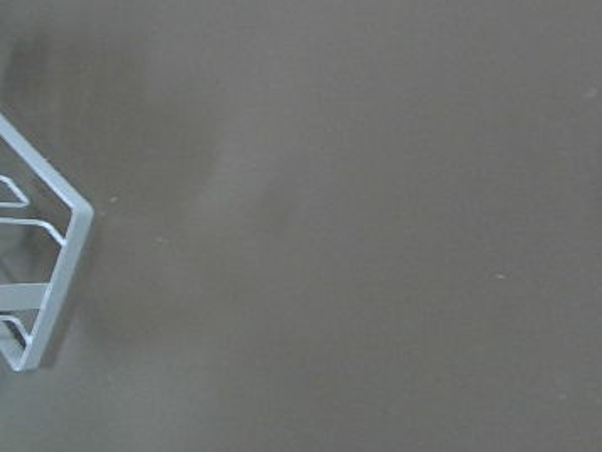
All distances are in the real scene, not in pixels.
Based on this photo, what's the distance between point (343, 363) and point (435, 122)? Approximately 12.7 centimetres.
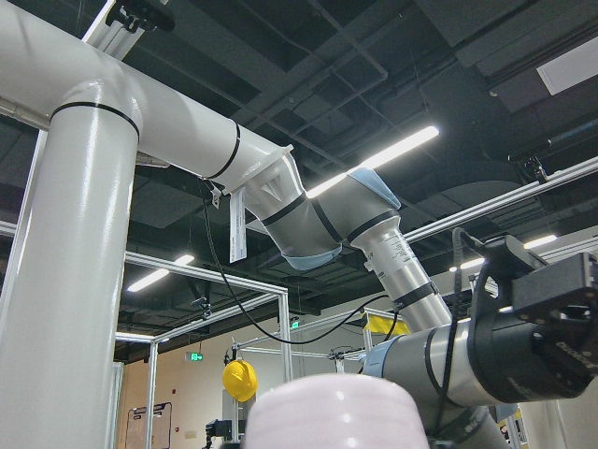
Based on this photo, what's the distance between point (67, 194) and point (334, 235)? Approximately 47.7 centimetres.
